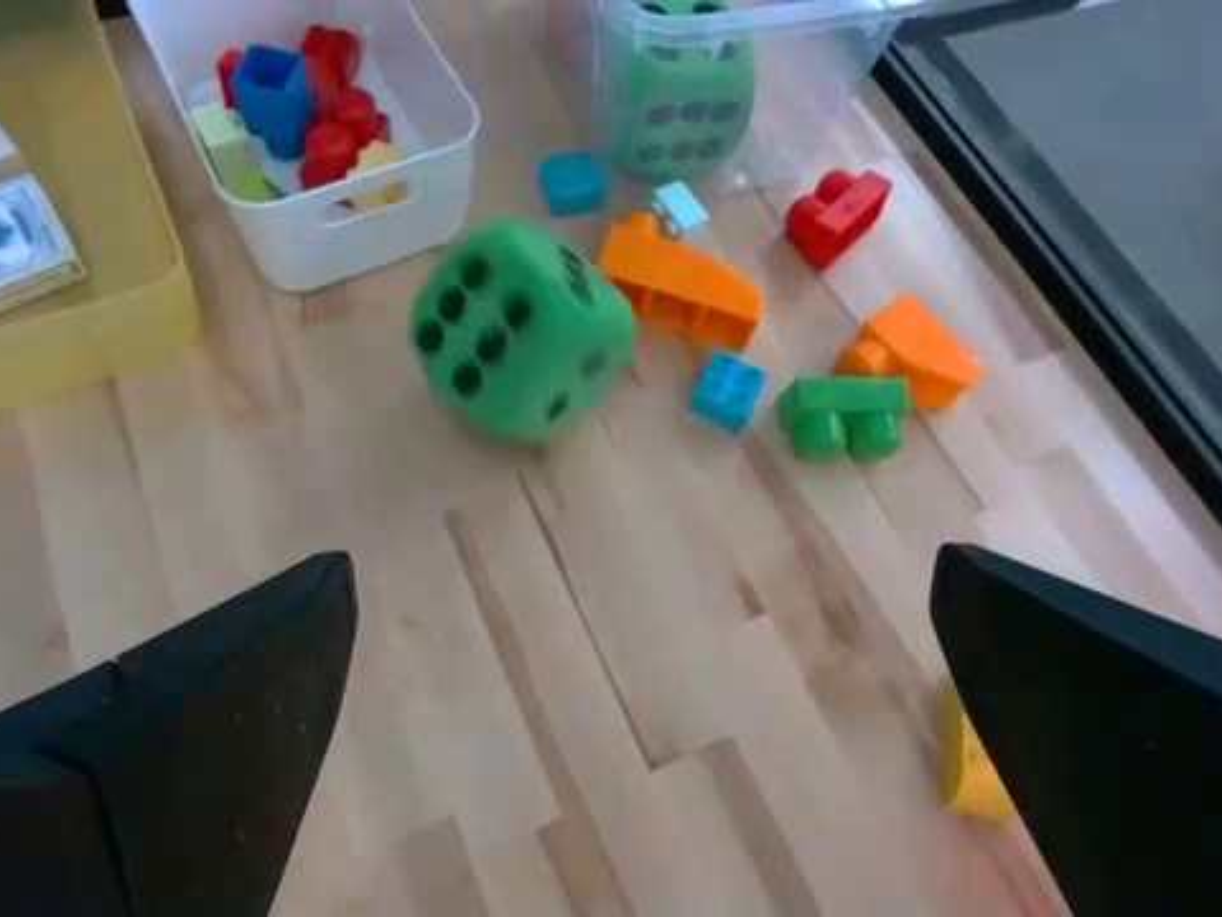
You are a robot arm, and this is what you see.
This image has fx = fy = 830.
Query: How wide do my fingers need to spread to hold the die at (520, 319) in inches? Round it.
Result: 4 in
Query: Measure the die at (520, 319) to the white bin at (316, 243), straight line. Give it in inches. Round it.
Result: 6 in
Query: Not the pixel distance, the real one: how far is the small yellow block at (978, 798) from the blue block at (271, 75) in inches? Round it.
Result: 21 in
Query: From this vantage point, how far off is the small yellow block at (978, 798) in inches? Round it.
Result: 15 in
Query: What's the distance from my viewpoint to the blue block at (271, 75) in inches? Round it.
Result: 19 in
